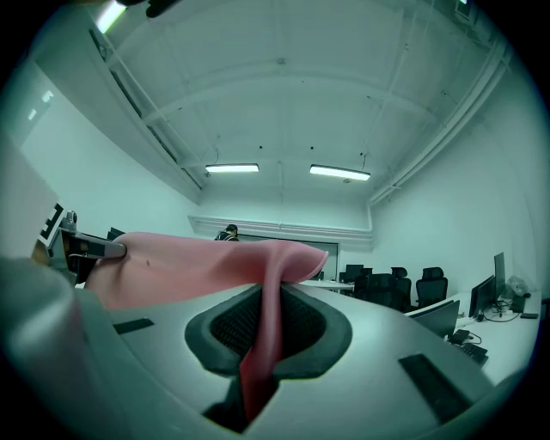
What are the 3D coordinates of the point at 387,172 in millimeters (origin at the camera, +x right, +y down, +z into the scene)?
(2766, -1082, 2428)

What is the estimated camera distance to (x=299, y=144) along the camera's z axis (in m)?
2.420

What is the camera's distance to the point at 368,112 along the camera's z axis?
146.1 centimetres

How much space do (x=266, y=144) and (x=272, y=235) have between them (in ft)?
7.731

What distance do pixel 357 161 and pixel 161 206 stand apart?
465.7cm

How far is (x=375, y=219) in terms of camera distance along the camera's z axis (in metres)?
3.121

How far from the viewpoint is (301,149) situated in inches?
99.49

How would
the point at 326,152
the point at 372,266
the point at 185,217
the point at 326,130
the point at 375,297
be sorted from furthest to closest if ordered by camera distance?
the point at 185,217, the point at 372,266, the point at 326,152, the point at 326,130, the point at 375,297

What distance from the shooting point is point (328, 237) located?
3376 millimetres

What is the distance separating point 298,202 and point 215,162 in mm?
2466

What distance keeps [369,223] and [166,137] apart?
18.342 ft

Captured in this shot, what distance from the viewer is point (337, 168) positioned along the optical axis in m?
2.127

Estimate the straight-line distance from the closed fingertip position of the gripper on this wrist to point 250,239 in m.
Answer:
3.762

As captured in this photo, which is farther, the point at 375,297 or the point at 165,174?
the point at 165,174

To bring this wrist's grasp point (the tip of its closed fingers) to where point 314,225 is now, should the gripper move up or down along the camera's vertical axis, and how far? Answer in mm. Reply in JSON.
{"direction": "down", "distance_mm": 152}

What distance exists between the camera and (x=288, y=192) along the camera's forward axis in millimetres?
3792

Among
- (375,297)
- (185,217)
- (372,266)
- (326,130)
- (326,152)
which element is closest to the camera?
(375,297)

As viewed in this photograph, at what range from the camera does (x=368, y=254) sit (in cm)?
311.0

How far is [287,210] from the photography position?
364.5 cm

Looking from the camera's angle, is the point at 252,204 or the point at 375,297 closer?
the point at 375,297

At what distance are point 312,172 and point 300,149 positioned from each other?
0.657 metres

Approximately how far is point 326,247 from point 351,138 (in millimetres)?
2802

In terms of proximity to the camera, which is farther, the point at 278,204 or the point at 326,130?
the point at 278,204

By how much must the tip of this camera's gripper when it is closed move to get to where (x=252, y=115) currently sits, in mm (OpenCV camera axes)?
(-352, -1860, 1836)

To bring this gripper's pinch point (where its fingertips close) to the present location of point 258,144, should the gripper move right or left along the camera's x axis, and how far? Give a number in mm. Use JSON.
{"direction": "left", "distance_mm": 298}

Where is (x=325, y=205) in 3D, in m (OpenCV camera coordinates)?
(1.518, -0.325, 3.557)

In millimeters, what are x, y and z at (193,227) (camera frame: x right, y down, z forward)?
(-2529, 329, 3786)
